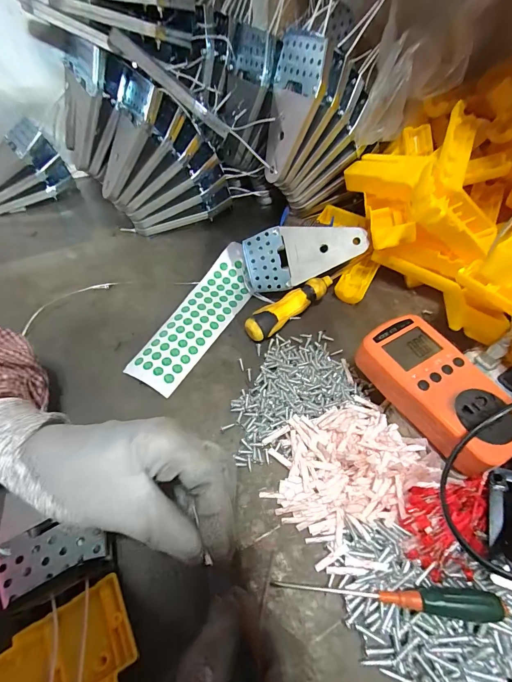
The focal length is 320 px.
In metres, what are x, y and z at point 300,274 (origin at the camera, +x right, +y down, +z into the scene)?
(0.050, -0.075, 0.364)

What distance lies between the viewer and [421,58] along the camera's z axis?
1.134 ft

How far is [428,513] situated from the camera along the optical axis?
237 millimetres

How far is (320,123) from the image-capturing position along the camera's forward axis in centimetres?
36.0

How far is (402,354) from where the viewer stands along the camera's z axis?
265 mm

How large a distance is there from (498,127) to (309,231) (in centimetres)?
24.7

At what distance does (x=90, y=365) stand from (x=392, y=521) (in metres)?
0.31

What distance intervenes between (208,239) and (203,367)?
21.1 cm

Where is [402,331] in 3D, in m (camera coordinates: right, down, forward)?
(0.128, -0.008, 0.278)

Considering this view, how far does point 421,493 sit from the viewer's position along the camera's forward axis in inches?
9.66

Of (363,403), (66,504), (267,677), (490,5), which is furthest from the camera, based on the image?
(490,5)

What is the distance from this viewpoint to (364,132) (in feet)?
1.26

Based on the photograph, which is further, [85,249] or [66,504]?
[85,249]

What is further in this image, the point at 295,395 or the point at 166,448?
the point at 295,395

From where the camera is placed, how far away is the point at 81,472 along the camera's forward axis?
0.577 feet

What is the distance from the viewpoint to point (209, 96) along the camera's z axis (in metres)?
0.41

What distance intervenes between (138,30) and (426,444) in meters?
0.49

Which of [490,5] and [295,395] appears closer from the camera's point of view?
[295,395]

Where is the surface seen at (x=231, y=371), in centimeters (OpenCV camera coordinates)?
(-2.5, 3.1, 32.7)

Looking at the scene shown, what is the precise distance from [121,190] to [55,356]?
0.700ft

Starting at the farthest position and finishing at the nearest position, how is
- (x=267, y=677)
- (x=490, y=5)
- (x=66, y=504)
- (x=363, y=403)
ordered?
(x=490, y=5) > (x=363, y=403) > (x=66, y=504) > (x=267, y=677)

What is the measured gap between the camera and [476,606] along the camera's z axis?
7.91 inches

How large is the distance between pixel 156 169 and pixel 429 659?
50.0 cm
